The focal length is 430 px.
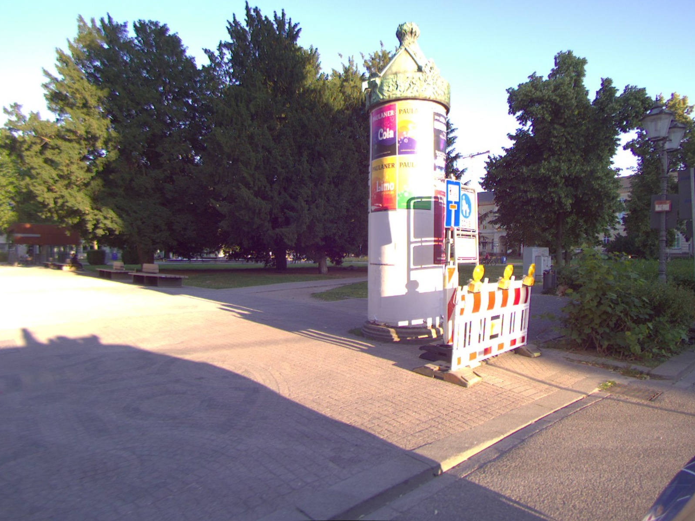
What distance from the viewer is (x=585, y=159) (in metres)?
24.1

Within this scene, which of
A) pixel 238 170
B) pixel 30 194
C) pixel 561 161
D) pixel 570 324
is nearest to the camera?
pixel 570 324

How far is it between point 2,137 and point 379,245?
94.9 feet

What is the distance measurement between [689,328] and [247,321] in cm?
781

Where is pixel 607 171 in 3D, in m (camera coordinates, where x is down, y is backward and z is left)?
(-4.49, -22.49, -13.61)

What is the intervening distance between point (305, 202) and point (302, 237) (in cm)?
173

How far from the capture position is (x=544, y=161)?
77.8ft

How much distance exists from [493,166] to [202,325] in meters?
22.4

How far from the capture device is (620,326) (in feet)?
22.1

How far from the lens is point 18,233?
43646 millimetres

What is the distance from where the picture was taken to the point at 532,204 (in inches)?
930

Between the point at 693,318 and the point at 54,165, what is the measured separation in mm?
28200

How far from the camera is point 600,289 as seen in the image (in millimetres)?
6647

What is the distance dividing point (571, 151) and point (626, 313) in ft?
67.4

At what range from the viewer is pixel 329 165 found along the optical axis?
20.5m

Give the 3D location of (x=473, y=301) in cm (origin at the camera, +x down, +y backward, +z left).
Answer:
(49, -540, -157)

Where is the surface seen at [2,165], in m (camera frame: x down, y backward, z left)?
(-14.67, -69.33, 55.43)

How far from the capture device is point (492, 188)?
2712 cm

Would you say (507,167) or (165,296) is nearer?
(165,296)

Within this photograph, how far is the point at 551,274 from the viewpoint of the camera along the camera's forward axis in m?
15.8

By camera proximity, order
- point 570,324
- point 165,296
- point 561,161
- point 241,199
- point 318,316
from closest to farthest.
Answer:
1. point 570,324
2. point 318,316
3. point 165,296
4. point 241,199
5. point 561,161

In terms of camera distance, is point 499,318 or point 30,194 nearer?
point 499,318
